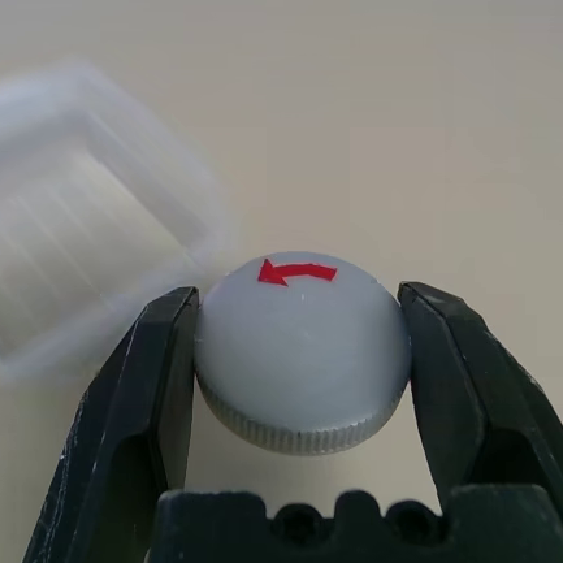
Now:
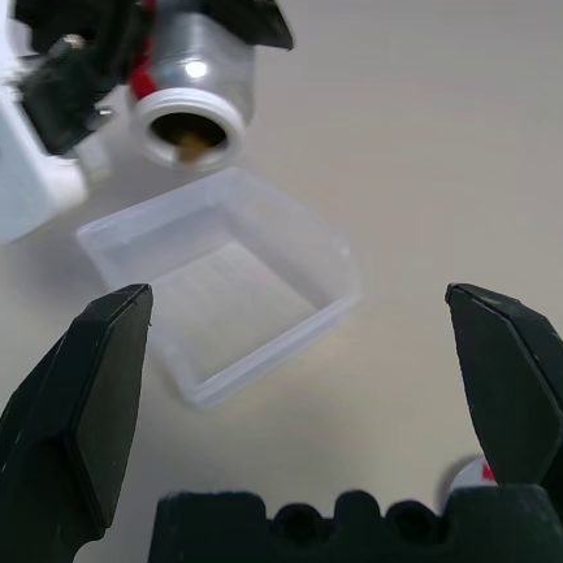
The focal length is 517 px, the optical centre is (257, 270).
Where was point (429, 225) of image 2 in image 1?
[326, 139]
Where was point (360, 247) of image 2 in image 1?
[241, 166]
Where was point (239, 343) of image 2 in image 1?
[80, 289]
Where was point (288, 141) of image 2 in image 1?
[169, 34]
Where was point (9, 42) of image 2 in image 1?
out of view
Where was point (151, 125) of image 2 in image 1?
moved
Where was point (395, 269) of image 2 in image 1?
[280, 193]
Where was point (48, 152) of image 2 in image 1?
out of view
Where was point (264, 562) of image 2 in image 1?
on the gripper
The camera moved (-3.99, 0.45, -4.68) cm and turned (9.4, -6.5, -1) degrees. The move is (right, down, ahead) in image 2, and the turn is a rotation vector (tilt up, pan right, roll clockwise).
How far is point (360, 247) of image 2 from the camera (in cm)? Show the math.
In image 1: (241, 166)
Lens distortion: small
Without the rotation = (241, 166) rotated by (-9.4, 6.5, 1) degrees = (301, 252)
Parallax in x = 301 - 360 = -59 px
Pixels from centre = 301 - 257 = 44 px
Depth = (focal length * move right - pixels from centre * move ahead) / parallax = (517 * (-3.99) - 44 * (-4.68)) / (-59) = (-2062.83 - (-205.92)) / (-59) = -1856.91 / (-59) = 31.5 cm
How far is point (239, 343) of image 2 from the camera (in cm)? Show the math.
In image 1: (80, 289)
Lens distortion: small
Without the rotation = (80, 289) rotated by (-9.4, 6.5, 1) degrees = (140, 371)
Parallax in x = 140 - 239 = -99 px
Pixels from centre = 140 - 257 = -117 px
Depth = (focal length * move right - pixels from centre * move ahead) / parallax = (517 * (-3.99) - (-117) * (-4.68)) / (-99) = (-2062.83 - 547.56) / (-99) = -2610.39 / (-99) = 26.4 cm
